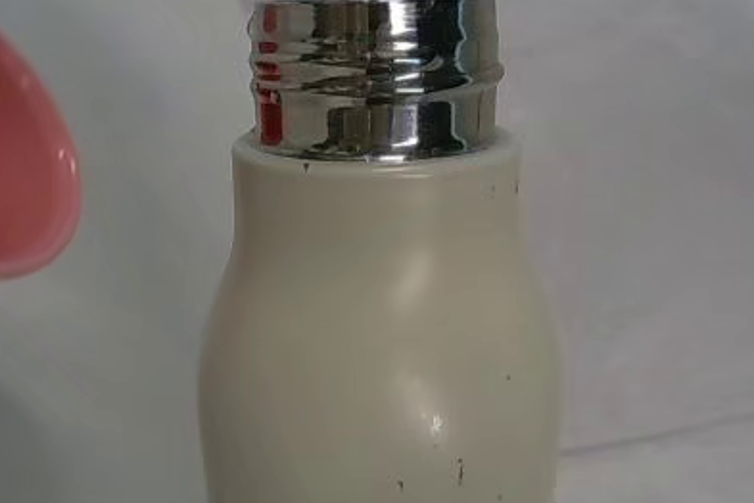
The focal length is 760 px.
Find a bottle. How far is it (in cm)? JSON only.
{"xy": [382, 363], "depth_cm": 11.5}
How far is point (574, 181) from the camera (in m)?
0.498
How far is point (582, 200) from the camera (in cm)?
49.5
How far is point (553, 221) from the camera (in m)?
0.503
